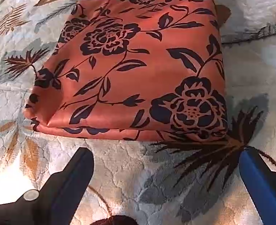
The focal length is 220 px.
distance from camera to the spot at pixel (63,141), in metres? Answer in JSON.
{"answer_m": 0.271}
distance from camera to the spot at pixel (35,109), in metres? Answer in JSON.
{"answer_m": 0.242}
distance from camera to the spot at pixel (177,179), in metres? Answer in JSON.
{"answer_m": 0.216}
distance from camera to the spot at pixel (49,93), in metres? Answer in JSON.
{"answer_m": 0.256}
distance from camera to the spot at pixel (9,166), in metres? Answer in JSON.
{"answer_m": 0.270}
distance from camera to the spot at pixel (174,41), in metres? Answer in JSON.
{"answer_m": 0.249}
